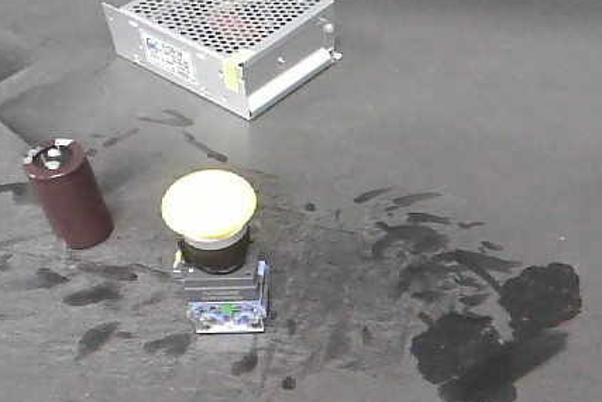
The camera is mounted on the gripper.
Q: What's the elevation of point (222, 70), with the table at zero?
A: around 3.0 cm
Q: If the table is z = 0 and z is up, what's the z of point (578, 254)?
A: around 0.0 cm
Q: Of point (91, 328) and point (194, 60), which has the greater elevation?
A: point (194, 60)
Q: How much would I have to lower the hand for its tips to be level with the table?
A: around 16.2 cm
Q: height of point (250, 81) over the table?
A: around 2.3 cm
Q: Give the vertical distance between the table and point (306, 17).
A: around 3.9 cm
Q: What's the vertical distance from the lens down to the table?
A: around 27.2 cm
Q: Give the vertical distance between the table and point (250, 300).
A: around 2.3 cm
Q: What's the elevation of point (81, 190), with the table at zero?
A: around 3.7 cm
